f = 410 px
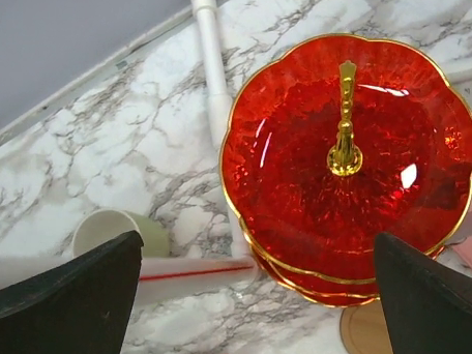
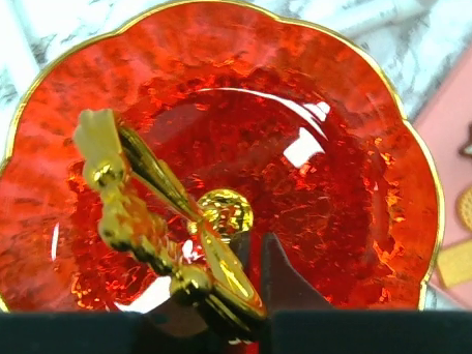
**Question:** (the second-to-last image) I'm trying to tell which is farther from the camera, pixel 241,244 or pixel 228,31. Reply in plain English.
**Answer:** Between pixel 241,244 and pixel 228,31, the more distant from the lens is pixel 228,31.

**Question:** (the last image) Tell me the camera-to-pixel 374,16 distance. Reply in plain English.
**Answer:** Measured from the camera, pixel 374,16 is 35.9 centimetres away.

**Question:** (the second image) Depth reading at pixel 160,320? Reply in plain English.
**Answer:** From where the picture was taken, pixel 160,320 is about 7.4 centimetres away.

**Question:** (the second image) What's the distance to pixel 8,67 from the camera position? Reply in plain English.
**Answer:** The estimated depth of pixel 8,67 from the camera is 39.2 centimetres.

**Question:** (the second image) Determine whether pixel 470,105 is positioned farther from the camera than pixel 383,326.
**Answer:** yes

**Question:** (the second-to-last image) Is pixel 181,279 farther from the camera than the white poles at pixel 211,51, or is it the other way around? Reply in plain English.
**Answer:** Depth comparison of pixel 181,279 and the white poles at pixel 211,51: the farther is the white poles at pixel 211,51.

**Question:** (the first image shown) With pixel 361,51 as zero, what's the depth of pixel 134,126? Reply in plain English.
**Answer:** From the viewpoint, pixel 134,126 is farther than pixel 361,51 by approximately 31.5 centimetres.

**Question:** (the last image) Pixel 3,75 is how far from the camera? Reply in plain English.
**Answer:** Pixel 3,75 is at a depth of 41.5 centimetres.

